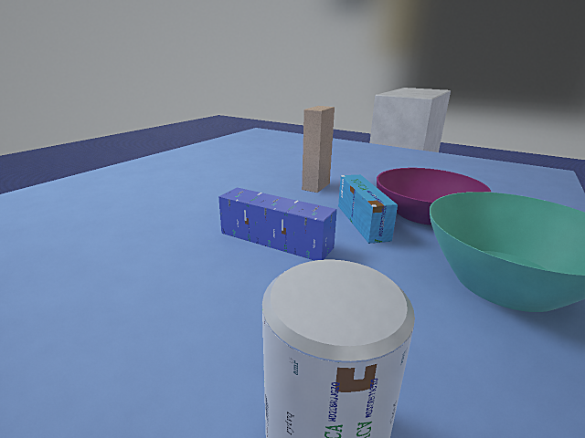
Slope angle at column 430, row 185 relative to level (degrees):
52
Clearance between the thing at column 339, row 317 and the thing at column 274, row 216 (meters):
0.17
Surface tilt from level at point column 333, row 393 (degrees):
90
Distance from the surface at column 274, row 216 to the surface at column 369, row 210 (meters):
0.12
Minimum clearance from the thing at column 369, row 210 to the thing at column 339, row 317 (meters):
0.22
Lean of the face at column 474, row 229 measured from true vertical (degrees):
33
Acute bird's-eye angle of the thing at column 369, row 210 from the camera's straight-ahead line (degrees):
12
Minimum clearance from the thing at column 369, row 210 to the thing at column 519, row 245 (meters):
0.04
